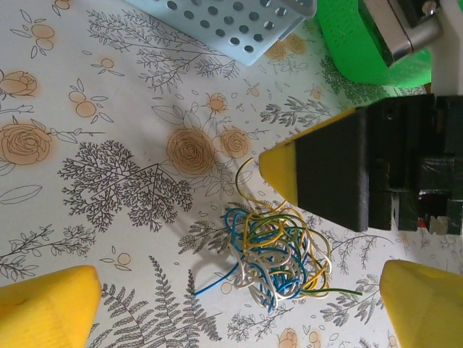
(1) quick one: does the pale blue perforated basket at (241, 29) move right or left to get to the green basket at (357, 58)?
Solution: right
(2) To widen the gap from the pale blue perforated basket at (241, 29), which vertical direction should the gripper move in the picture?
Solution: down
